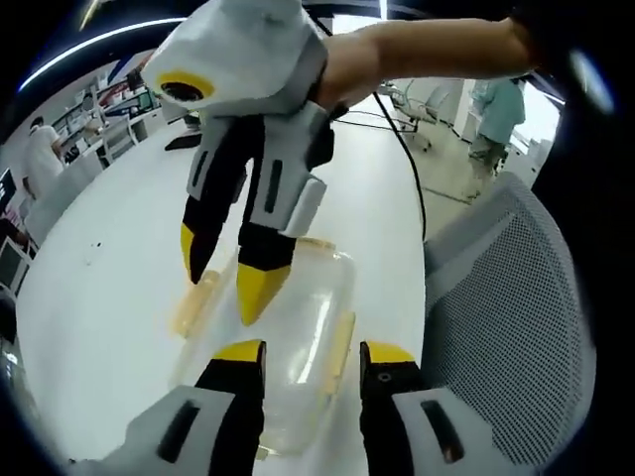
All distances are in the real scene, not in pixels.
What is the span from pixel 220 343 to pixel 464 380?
268 mm

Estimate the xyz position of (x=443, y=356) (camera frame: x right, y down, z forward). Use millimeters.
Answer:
(154, 134, 192)

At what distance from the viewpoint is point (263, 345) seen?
104mm

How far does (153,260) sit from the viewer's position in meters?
0.252

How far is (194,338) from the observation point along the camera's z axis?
7.39 inches

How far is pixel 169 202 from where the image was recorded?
342mm

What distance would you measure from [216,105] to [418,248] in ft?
0.965

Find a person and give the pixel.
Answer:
(495, 120)

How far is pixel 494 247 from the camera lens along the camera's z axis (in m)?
0.177

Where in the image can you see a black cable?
(414,169)

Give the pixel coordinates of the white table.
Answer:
[109, 288]

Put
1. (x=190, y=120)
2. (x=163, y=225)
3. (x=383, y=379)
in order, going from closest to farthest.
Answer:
1. (x=383, y=379)
2. (x=163, y=225)
3. (x=190, y=120)

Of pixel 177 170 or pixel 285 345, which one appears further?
pixel 177 170

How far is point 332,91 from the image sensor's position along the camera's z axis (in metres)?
0.093

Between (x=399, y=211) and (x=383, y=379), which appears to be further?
(x=399, y=211)

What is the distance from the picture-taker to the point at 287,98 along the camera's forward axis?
0.261 ft

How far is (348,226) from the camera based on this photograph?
1.000ft

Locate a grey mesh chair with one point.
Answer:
(506, 328)

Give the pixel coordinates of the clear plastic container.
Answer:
[303,328]

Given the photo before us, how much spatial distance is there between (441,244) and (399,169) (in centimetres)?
24.5

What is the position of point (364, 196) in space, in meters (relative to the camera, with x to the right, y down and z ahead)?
(0.087, -0.084, 0.355)

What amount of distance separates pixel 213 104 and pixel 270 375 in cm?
22.2
